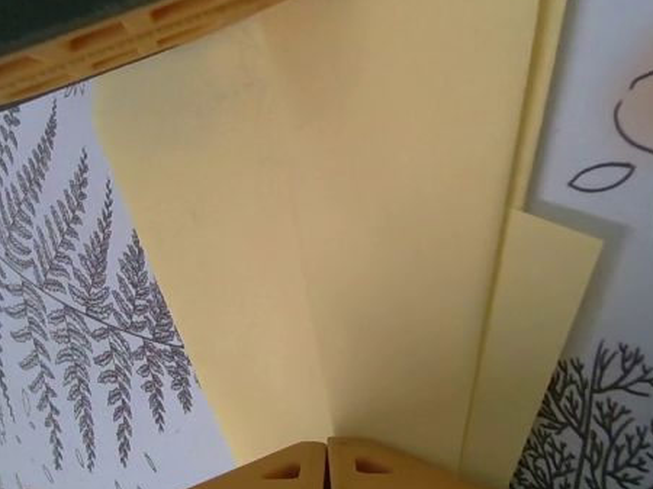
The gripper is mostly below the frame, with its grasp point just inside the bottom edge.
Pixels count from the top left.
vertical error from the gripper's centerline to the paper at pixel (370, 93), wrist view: Up: 6 cm.
